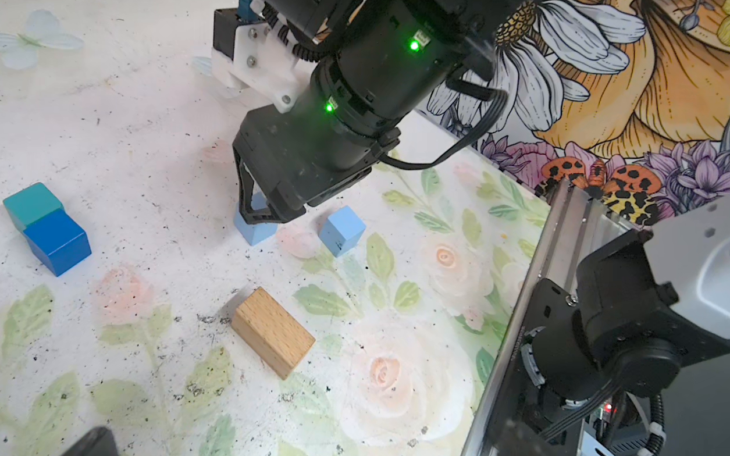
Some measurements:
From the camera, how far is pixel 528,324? 427 mm or so.
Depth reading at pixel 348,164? The camera is 257 mm from pixel 348,164.
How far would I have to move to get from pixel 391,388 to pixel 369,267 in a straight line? approx 110 mm
